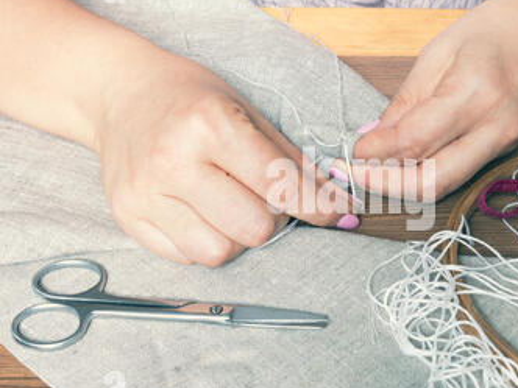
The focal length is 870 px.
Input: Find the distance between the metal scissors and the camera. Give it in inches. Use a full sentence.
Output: The range from the camera to the metal scissors is 16.6 inches.
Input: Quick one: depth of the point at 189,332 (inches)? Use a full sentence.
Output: The point at 189,332 has a depth from the camera of 16.5 inches.
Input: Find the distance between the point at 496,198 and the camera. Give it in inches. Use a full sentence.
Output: Looking through the camera, the point at 496,198 is about 19.4 inches away.
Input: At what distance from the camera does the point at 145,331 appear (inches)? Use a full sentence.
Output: From the lens, the point at 145,331 is about 16.5 inches away.
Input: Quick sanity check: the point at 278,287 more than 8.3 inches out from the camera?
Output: yes
